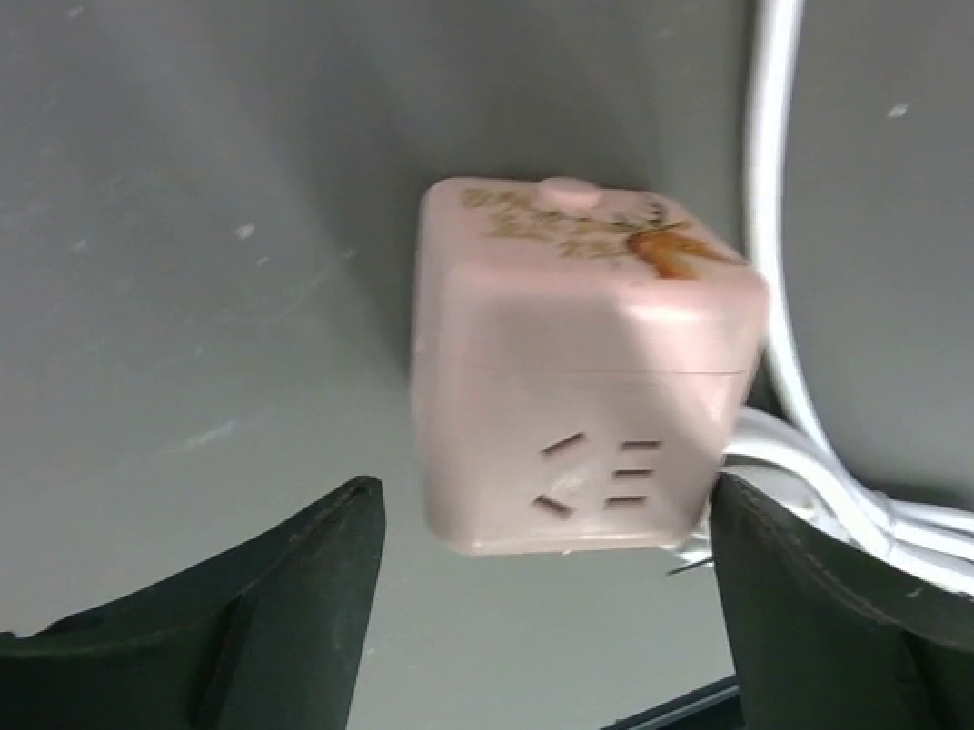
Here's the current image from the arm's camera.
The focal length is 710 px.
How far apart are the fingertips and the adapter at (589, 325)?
0.051 metres
